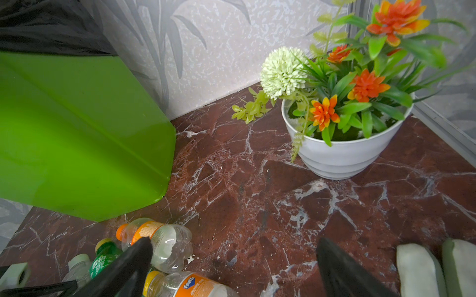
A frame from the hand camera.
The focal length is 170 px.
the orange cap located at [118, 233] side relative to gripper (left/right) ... Left
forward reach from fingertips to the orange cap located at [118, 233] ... 154 millimetres
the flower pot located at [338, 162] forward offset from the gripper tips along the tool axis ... 106 millimetres
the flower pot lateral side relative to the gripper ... Right
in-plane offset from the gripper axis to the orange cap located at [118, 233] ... 210 millimetres to the left, then 185 millimetres down
